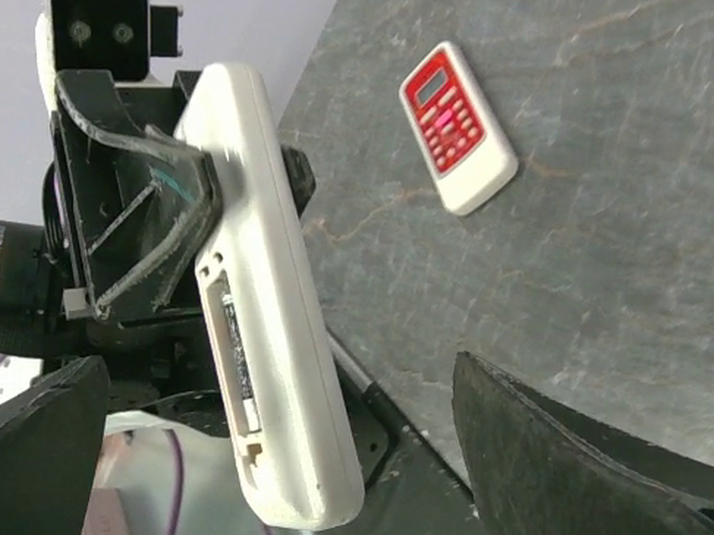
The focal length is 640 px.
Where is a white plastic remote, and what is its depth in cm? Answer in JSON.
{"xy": [298, 466], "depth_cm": 15.9}
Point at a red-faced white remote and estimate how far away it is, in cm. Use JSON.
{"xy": [471, 159], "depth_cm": 41.1}
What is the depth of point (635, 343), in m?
0.32
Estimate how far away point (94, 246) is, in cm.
21.9
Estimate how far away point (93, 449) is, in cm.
13.6
